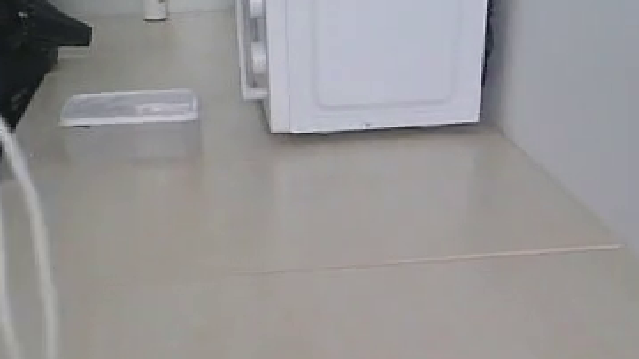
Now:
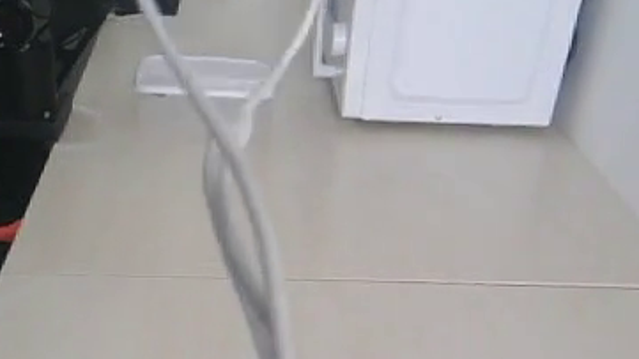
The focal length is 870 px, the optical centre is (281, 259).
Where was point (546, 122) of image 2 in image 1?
[475, 119]
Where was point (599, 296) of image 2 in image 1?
[524, 261]
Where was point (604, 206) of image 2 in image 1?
[531, 184]
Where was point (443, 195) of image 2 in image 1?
[370, 190]
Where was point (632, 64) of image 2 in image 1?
[541, 44]
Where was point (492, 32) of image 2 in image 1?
[407, 34]
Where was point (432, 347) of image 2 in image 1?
[353, 321]
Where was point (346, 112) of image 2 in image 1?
[274, 127]
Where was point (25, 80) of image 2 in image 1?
out of view
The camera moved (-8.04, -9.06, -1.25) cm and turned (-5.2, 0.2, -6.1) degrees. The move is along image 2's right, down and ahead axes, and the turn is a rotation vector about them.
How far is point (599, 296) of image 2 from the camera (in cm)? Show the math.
Same point in image 1: (524, 261)
Lens distortion: small
Without the rotation = (524, 261) rotated by (5.2, -0.2, 6.1) degrees = (524, 208)
Shift in y = 208 - 296 = -88 px
Pixels from centre = 208 - 259 = -51 px
Depth = (focal length * move down - pixels from centre * move ahead) / shift = (870 * (-9.06) - (-51) * (-1.25)) / (-88) = (-7882.2 - 63.75) / (-88) = -7945.95 / (-88) = 90.3 cm
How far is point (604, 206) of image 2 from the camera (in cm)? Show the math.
Same point in image 1: (531, 184)
Lens distortion: small
Without the rotation = (531, 184) rotated by (5.2, -0.2, 6.1) degrees = (541, 131)
Shift in y = 131 - 206 = -75 px
Pixels from centre = 131 - 259 = -128 px
Depth = (focal length * move down - pixels from centre * move ahead) / shift = (870 * (-9.06) - (-128) * (-1.25)) / (-75) = (-7882.2 - 160) / (-75) = -8042.2 / (-75) = 107.2 cm
